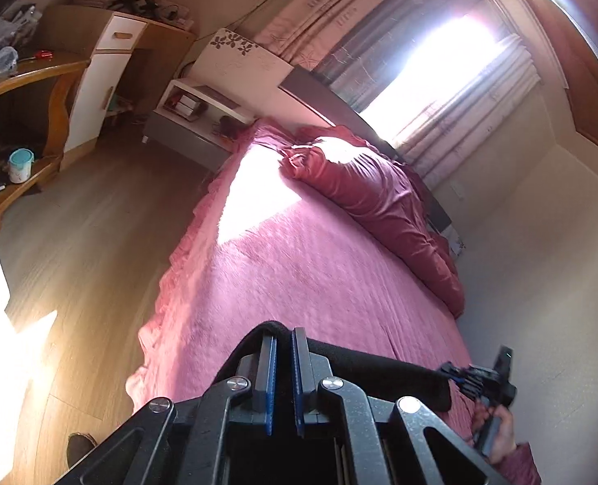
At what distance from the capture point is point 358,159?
1079 millimetres

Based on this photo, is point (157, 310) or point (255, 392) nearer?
point (255, 392)

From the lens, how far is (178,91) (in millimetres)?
1122

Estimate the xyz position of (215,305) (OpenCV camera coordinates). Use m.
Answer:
(-0.124, 0.093, 0.351)

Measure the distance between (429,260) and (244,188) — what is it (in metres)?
1.061

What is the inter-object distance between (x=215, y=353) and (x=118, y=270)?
63.6 cm

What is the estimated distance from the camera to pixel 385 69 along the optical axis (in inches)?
53.26

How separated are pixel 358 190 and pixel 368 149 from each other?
1.365ft

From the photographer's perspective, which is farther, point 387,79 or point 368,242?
point 387,79

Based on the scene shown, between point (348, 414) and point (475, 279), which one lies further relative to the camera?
point (475, 279)

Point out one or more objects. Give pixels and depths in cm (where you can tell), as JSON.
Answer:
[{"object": "pink textured bedspread", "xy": [309, 267], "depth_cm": 57.3}, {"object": "wood-plank floor", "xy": [85, 247], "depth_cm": 63.4}, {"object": "crumpled dark-red satin quilt", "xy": [375, 202], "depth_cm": 105.5}, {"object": "curtained window", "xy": [432, 92]}]

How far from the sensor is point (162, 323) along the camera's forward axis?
0.416 m

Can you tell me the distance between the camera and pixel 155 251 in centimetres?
84.7

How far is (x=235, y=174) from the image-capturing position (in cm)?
72.2

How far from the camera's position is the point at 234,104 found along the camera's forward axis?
131.2cm

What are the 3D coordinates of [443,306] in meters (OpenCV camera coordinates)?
(0.910, 0.379, 1.348)

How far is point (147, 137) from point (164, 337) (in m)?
1.264

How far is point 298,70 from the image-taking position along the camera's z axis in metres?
1.275
